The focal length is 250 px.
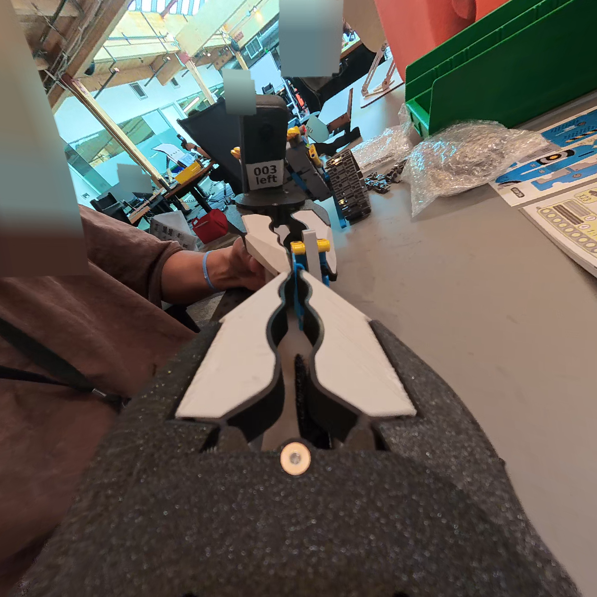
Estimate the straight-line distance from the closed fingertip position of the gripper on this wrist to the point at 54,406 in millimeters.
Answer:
295

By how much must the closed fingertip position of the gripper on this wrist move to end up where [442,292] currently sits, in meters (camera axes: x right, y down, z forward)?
(0.130, 0.010, 0.072)

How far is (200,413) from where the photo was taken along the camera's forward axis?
6.4 cm

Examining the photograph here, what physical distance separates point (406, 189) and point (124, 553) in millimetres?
429

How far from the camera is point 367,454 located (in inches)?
2.06

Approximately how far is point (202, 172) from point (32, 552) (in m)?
3.32

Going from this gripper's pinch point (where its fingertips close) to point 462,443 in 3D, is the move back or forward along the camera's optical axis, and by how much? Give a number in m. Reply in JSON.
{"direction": "back", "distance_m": 0.095}

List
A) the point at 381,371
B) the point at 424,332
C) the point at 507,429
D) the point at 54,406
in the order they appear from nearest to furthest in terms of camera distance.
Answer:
the point at 381,371
the point at 507,429
the point at 424,332
the point at 54,406

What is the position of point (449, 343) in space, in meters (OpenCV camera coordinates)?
(0.115, 0.035, 0.191)

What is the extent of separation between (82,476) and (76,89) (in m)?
6.48

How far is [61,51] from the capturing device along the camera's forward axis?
12.736 ft

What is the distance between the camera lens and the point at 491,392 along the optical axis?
158 mm

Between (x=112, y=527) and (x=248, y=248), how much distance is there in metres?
0.18

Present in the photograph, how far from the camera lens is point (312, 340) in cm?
10.9

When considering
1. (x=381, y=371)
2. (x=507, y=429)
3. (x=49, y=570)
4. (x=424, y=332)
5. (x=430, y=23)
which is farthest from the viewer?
(x=430, y=23)

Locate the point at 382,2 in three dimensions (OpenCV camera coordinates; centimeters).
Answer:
(20.1, -70.3, 59.6)

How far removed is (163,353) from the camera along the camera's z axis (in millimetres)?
370

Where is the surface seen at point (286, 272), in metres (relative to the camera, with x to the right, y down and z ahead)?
(-0.006, -0.013, 0.128)

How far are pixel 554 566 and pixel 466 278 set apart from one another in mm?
218

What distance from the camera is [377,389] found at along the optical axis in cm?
7.0

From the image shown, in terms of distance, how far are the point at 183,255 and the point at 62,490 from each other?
322 millimetres

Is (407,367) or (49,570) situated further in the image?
(407,367)

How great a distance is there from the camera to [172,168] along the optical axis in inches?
153.66

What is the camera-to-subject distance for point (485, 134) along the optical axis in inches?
10.61

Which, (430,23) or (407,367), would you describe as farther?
(430,23)

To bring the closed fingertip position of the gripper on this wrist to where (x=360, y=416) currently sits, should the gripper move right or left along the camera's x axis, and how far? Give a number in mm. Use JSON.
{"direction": "right", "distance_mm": 17}

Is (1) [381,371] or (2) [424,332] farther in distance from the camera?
(2) [424,332]
